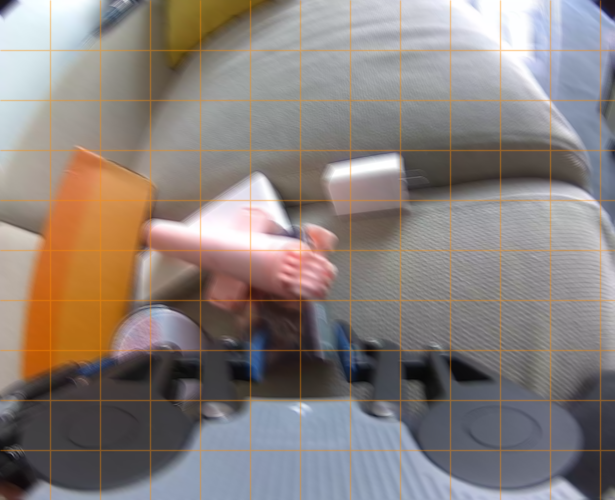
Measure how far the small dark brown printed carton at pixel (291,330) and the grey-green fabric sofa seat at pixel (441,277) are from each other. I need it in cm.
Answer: 10.8
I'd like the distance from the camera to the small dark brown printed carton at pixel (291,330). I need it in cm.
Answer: 15.1
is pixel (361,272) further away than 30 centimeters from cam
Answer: No
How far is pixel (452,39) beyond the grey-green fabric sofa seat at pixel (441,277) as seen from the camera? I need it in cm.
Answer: 3.1
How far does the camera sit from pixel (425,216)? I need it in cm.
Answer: 19.7
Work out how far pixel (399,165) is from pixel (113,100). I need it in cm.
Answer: 61.9
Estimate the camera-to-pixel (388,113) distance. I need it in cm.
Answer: 22.1
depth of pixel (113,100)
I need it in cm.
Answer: 45.2
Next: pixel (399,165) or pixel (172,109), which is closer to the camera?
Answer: pixel (399,165)
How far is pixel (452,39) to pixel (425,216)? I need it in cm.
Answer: 22.3
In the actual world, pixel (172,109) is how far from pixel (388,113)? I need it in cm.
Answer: 42.8
